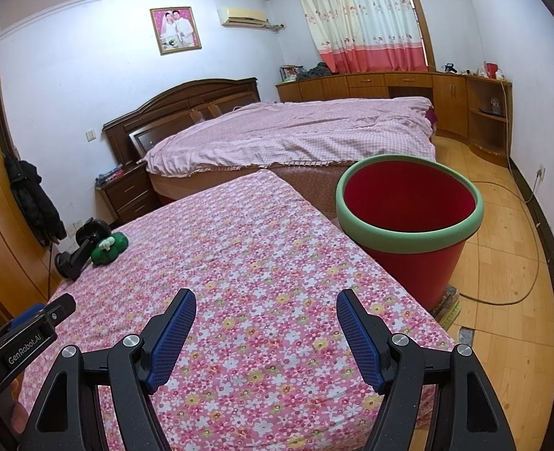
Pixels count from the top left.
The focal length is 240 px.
Q: Next, the distance between the spot at pixel (x=337, y=96) and the spot at pixel (x=202, y=85). (Unit: metres) Digits only.
A: 1.74
Q: Which would the camera see as farther away: the spot at pixel (x=202, y=85) or the spot at pixel (x=276, y=386)?
A: spot at pixel (x=202, y=85)
Q: In this picture, how far from the camera is the spot at pixel (x=388, y=177)? (Unit: metres) Digits only.
A: 0.42
Q: What is the depth value of the spot at pixel (x=369, y=109)? (Unit: metres) Digits only.
A: 1.37
Q: Tell me the distance from the viewpoint to the spot at pixel (x=286, y=100). (Unit: metres) Digits only.
A: 3.28
Q: If I drew a straight line from the spot at pixel (x=369, y=109) to the spot at pixel (x=286, y=100), how long would it be? (Unit: metres) Digits only.
A: 2.26
Q: From the camera's point of view, which is nearer: the spot at pixel (x=337, y=96) or the spot at pixel (x=348, y=152)?
A: spot at pixel (x=348, y=152)
Q: Could you work out the distance between the spot at pixel (x=276, y=386) and the spot at pixel (x=348, y=152)? (Unit: metres) Digits only.
A: 0.77
